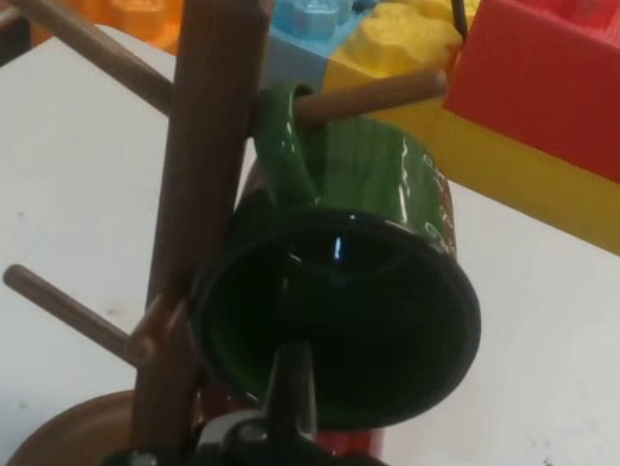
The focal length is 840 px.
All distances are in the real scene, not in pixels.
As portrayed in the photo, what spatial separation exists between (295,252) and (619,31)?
2.219ft

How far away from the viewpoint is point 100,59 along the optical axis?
251mm

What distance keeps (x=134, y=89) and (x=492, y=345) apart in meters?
0.396

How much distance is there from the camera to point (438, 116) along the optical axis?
0.977 meters

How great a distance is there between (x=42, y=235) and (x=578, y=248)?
1.362ft

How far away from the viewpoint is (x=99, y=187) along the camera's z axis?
0.623m

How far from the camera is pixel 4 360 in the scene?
1.642ft

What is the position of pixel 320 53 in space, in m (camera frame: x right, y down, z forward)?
(0.012, -0.215, 0.999)

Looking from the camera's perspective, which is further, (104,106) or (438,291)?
(104,106)

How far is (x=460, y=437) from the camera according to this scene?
52.5cm

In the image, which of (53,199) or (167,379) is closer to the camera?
(167,379)

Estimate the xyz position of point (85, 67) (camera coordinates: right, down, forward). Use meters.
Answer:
(-0.191, -0.142, 0.728)

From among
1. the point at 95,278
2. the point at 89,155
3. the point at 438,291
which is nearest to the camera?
the point at 438,291

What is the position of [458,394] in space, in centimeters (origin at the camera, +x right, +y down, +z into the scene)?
(9.7, 10.6, 55.0)

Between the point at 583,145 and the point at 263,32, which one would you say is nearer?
the point at 263,32

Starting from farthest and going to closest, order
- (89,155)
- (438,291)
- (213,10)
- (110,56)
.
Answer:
1. (89,155)
2. (438,291)
3. (110,56)
4. (213,10)

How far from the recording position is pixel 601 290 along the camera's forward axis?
655 millimetres

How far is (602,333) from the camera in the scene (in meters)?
0.619

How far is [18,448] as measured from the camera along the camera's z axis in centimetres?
43.5

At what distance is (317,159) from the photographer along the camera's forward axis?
261 mm

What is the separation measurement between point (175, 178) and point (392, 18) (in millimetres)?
806

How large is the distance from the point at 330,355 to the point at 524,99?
2.231 ft

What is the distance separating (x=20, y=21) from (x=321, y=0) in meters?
0.345
